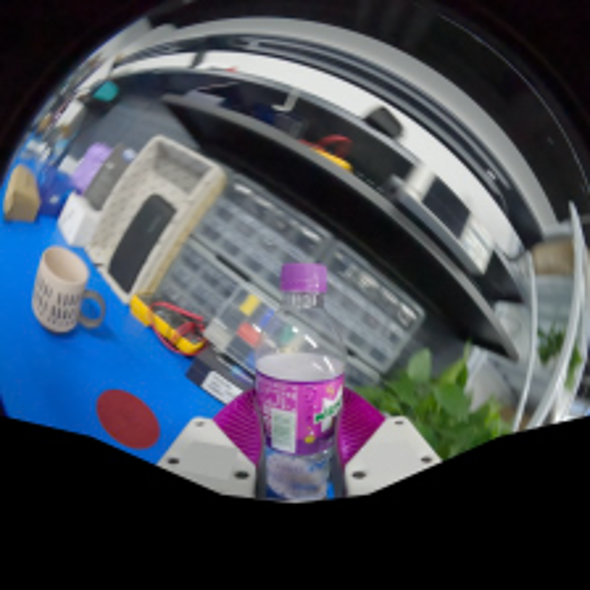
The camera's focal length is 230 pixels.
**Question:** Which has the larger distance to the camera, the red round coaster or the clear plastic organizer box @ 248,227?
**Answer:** clear plastic organizer box

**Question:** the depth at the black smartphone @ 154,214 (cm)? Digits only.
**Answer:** 38.7

